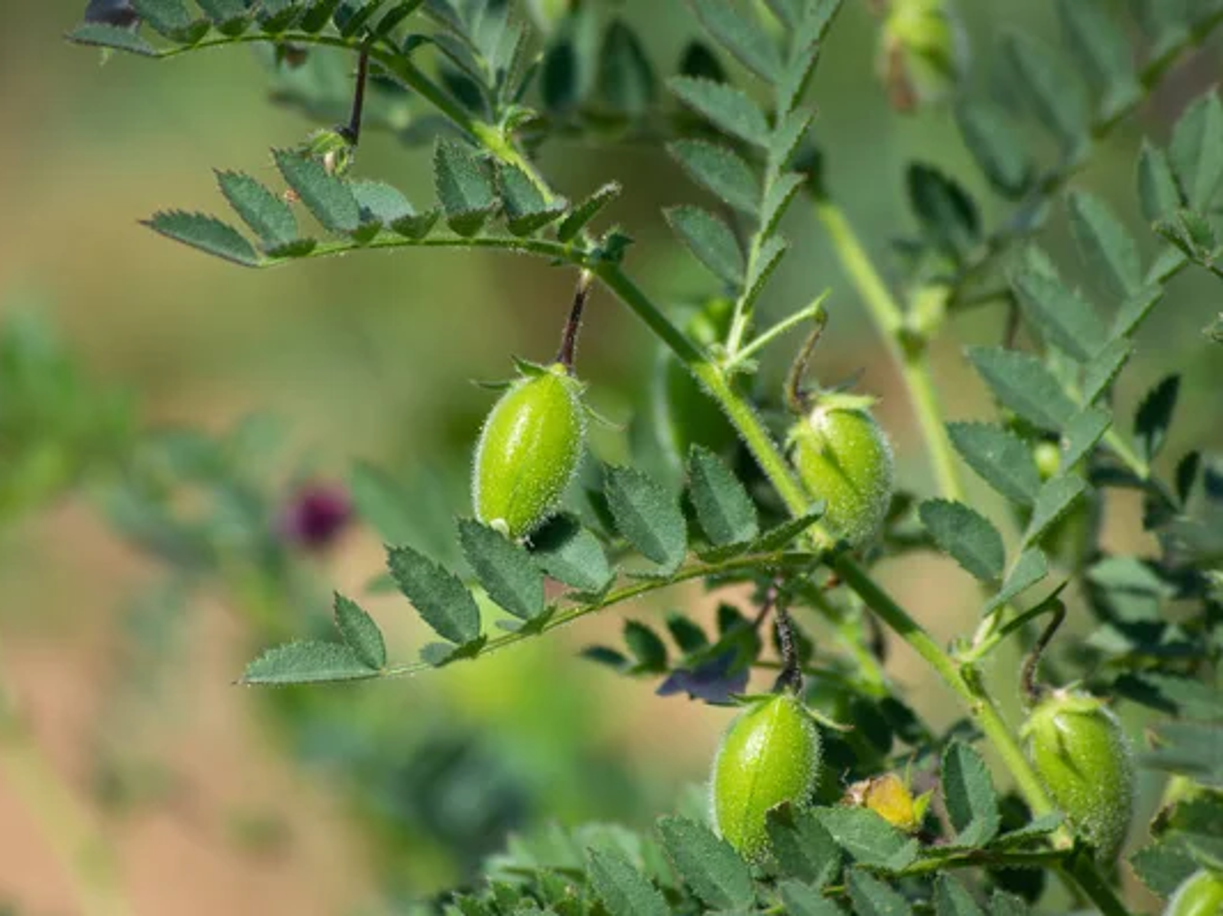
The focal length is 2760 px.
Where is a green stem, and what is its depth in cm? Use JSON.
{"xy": [613, 602], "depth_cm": 33.7}
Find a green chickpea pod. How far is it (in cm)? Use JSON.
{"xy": [528, 451], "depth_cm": 34.3}
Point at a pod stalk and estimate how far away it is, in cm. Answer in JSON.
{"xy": [1035, 657], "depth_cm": 35.0}
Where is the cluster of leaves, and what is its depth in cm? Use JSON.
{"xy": [556, 559], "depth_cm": 34.8}
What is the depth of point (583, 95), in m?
0.442
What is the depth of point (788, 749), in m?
0.336
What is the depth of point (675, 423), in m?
0.395
